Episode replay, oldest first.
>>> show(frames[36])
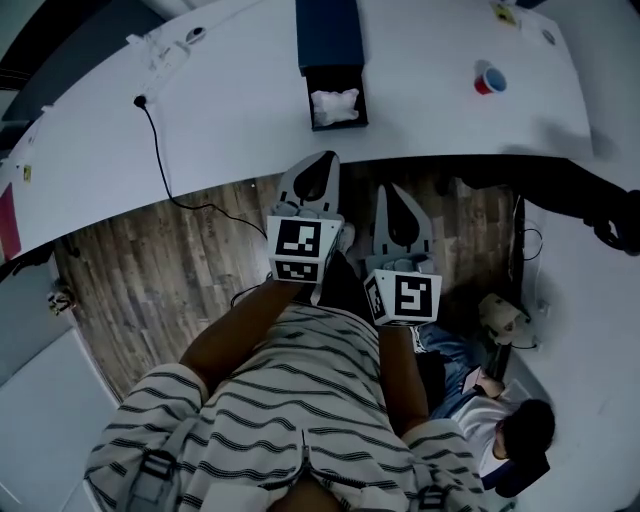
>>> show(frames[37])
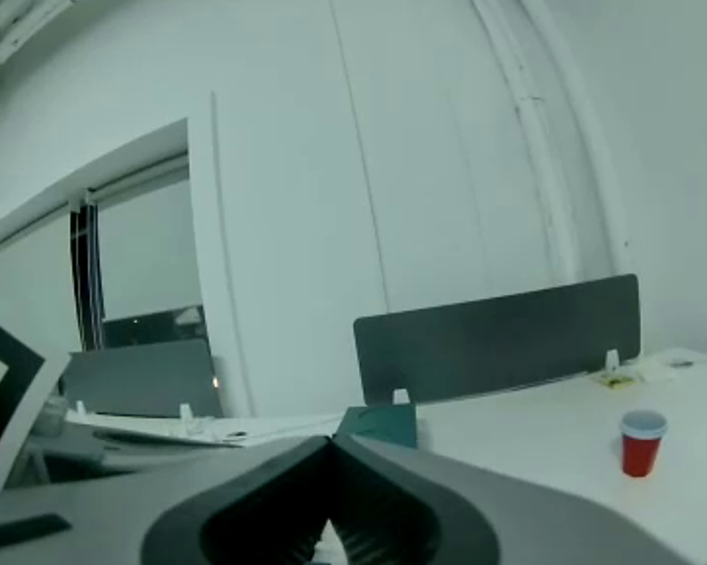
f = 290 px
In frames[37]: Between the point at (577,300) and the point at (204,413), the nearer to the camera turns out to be the point at (577,300).
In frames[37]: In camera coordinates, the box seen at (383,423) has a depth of 21 inches.
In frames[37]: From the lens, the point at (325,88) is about 34 inches away.
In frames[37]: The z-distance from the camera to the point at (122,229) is 44 inches.
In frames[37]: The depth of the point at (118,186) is 43 inches.
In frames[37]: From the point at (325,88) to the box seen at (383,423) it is 38 inches.
